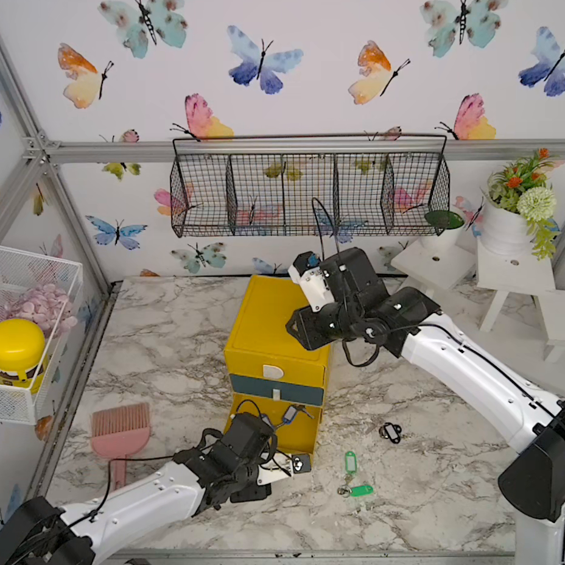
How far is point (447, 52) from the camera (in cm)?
84.6
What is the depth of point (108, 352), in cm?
109.9
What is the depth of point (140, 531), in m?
0.516
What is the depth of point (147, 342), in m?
1.121
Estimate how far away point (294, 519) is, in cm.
85.9
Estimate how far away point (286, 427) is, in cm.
96.7
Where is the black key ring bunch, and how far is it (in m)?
(391, 431), 0.963 m
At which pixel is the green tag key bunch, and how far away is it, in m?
(351, 459), 0.928 m
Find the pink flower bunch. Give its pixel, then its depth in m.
(45, 305), 0.701 m
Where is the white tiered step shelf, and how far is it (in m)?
(550, 334), 0.929 m
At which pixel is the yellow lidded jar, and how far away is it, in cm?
(15, 347), 64.6 cm
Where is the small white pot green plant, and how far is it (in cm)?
(444, 225), 105.7 cm
